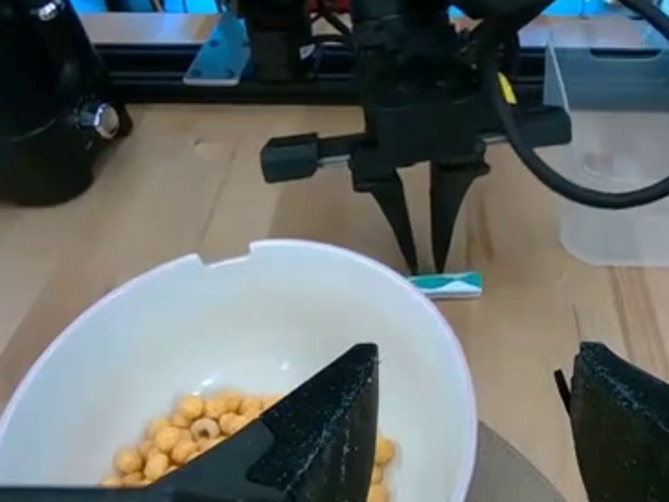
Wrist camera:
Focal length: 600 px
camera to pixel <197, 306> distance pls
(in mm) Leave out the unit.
299
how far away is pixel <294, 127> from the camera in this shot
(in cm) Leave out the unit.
52.2
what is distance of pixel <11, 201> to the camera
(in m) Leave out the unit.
0.481
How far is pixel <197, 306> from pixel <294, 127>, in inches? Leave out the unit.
10.3
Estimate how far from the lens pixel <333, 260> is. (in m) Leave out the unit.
0.287
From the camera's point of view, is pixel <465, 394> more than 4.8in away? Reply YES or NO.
YES
